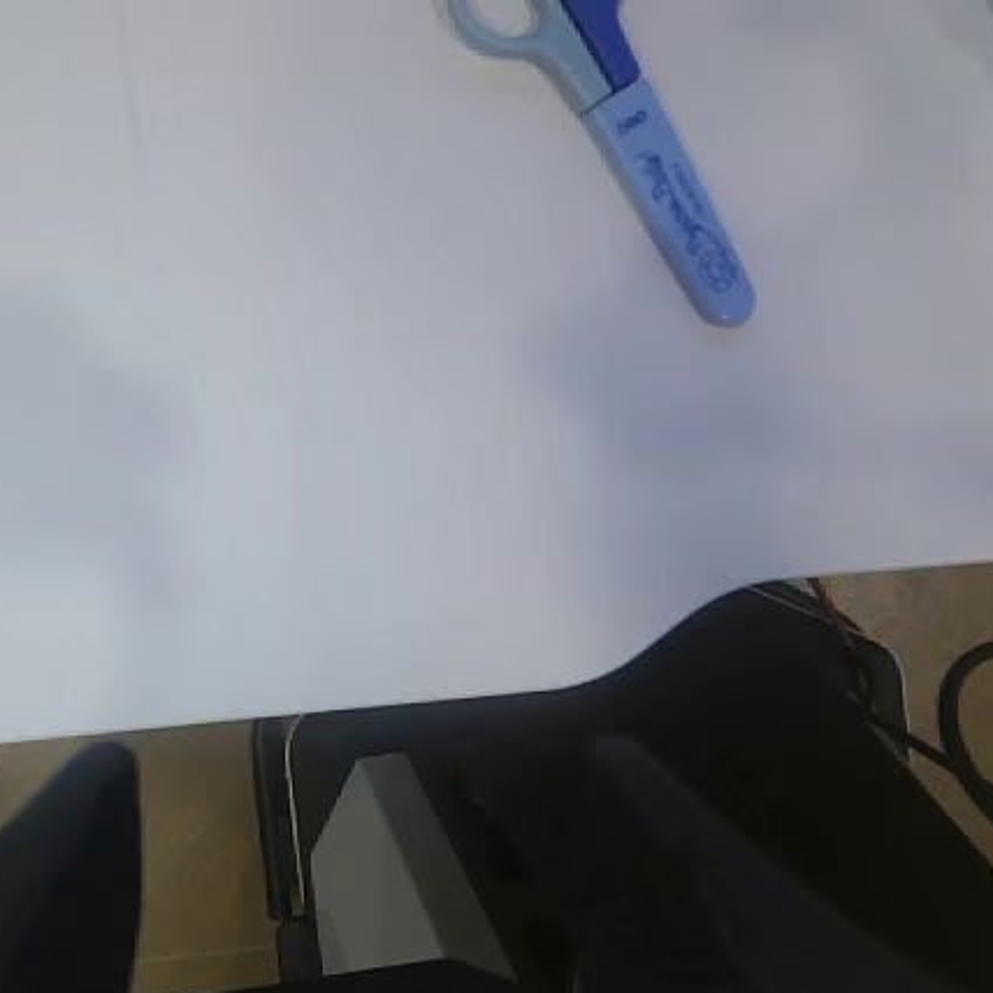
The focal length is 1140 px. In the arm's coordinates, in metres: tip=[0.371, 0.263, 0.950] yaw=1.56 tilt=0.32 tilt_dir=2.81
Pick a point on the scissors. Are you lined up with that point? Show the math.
Scissors: pixel (576, 40)
Going straight down, the gripper lands at: (278, 595)
Gap right in the picture: about 0.076 m
Gap up in the picture: about 0.144 m
Picture right, in the arm's axes = (cos(yaw), sin(yaw)) = (cos(1.56), sin(1.56)) = (0.011, 1.000)
Picture up, in the arm's axes = (-sin(yaw), cos(yaw)) = (-1.000, 0.011)
Move = gap right * picture right + gap up * picture up = 0.076 * (0.011, 1.000) + 0.144 * (-1.000, 0.011) = (-0.143, 0.078) m
Target = tip + move = (0.371, 0.263) + (-0.143, 0.078) = (0.228, 0.341) m
Distance to move = sqrt((-0.143)^2 + 0.078^2) = 0.163 m
Lined up (within 0.02 m)? 0.163 >= 0.02, so no
